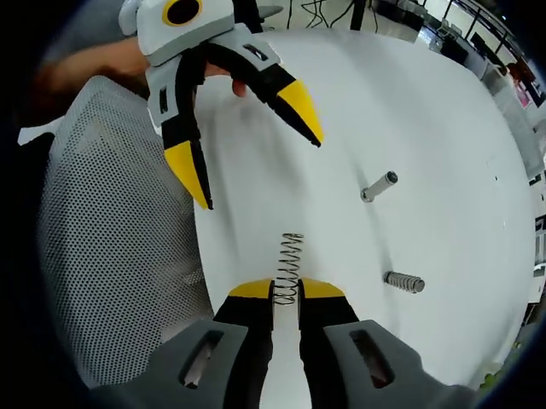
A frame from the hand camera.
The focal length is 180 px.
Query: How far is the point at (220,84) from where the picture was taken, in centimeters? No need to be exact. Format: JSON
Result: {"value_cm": 24}
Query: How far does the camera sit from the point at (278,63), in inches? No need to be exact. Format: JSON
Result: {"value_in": 4}
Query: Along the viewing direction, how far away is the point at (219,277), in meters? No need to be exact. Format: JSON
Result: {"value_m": 0.17}
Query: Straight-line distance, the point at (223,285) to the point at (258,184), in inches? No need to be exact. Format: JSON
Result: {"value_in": 5}
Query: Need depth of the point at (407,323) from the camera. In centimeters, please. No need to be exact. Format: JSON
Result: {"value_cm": 14}
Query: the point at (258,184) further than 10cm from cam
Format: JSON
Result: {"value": true}
